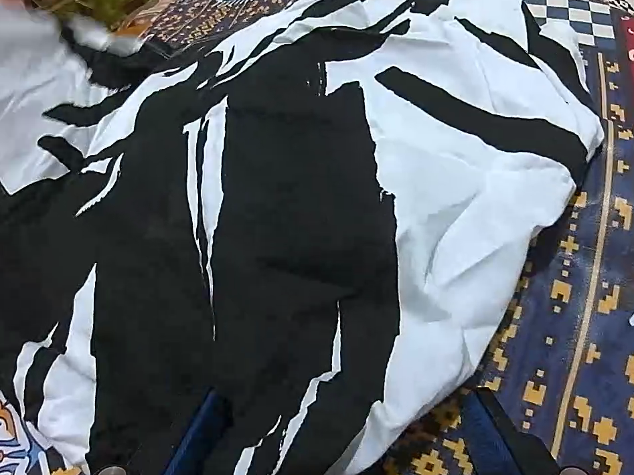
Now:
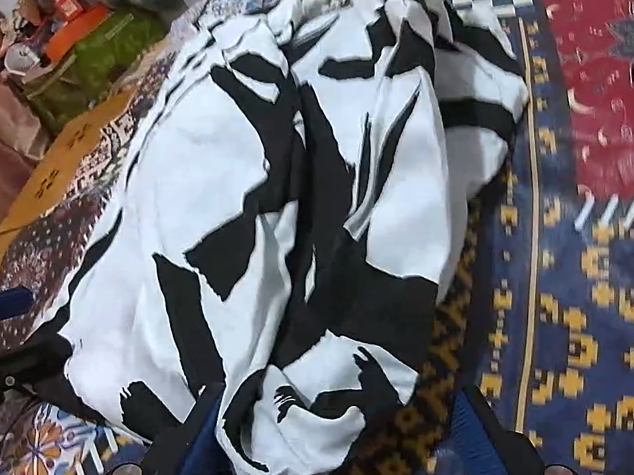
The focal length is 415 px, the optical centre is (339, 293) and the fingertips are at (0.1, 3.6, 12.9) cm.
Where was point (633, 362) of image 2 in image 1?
out of view
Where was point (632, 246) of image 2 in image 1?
out of view
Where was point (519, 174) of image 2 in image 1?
[582, 242]
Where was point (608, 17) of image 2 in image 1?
out of view
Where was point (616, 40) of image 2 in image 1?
out of view
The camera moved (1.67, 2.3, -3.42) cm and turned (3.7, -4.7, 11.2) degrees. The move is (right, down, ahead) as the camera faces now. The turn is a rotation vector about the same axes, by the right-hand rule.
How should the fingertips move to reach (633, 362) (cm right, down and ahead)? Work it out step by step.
Same point in image 1: out of view, so can't triangulate
Estimated depth ≈ 11.4 cm
Right of the camera ≈ 10.0 cm
Down from the camera ≈ 2.3 cm
From the fingertips = (right, down, depth) - fingertips = (10.0, 2.3, 11.4) - (0.1, 3.6, 12.9) = (9.9, -1.3, -1.5) cm
Is that point where the fingertips would close? no
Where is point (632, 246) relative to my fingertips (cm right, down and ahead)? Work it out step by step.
Same point in image 1: out of view, so can't triangulate
Estimated depth ≈ 12.6 cm
Right of the camera ≈ 10.9 cm
Down from the camera ≈ -1.8 cm
From the fingertips = (right, down, depth) - fingertips = (10.9, -1.8, 12.6) - (0.1, 3.6, 12.9) = (10.8, -5.4, -0.3) cm
Is that point where the fingertips would close? no
